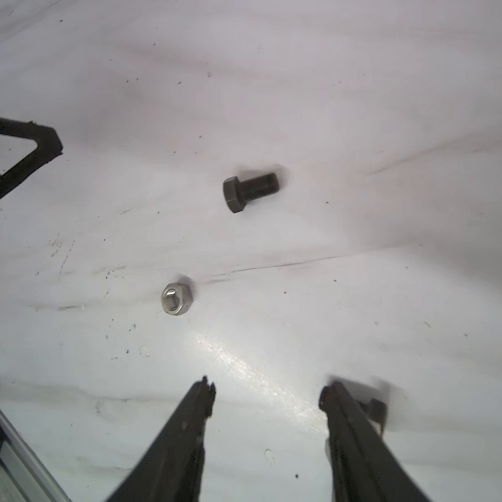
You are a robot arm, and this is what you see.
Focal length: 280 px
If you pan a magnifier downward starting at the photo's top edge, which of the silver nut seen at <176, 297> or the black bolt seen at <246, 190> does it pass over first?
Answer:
The black bolt.
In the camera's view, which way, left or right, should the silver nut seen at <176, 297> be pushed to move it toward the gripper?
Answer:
Right.
